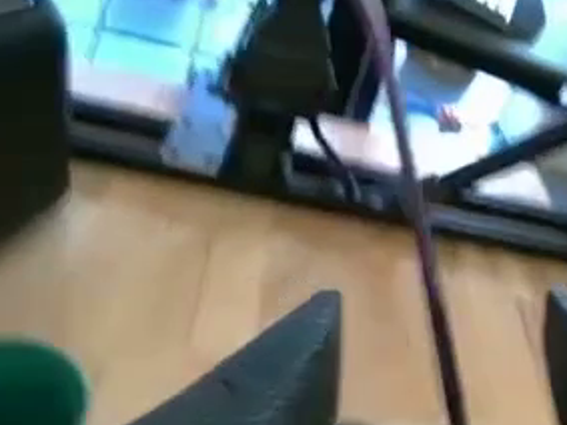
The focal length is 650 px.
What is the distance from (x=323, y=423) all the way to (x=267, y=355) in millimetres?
16

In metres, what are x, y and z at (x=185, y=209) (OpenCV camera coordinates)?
(-0.084, -0.003, 0.589)

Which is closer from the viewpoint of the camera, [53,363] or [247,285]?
[53,363]

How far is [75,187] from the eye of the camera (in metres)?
0.58

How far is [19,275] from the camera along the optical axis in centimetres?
49.5

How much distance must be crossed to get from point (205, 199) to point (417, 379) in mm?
249

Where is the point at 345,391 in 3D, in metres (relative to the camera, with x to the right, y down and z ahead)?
(0.046, 0.130, 0.471)

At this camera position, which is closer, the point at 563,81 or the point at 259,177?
the point at 259,177

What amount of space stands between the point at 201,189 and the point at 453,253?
9.81 inches

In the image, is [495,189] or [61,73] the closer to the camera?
[61,73]

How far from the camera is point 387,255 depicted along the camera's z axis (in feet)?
1.97

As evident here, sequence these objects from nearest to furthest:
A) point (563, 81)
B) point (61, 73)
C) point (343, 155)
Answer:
point (61, 73) → point (343, 155) → point (563, 81)

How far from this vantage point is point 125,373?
0.45m

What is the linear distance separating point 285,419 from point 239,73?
49.3 centimetres

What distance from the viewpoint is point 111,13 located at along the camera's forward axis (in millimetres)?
2648

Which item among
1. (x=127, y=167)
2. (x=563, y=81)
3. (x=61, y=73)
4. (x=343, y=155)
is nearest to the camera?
(x=61, y=73)

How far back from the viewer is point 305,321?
0.09 metres

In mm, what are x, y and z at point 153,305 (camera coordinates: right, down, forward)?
(-93, 68, 498)

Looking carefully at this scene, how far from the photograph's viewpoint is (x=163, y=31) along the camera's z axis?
2.63 m

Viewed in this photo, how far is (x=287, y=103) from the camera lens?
1.821ft

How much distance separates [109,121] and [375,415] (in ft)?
1.22

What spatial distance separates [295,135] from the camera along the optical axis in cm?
66.5

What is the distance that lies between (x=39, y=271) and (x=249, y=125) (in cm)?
21.4
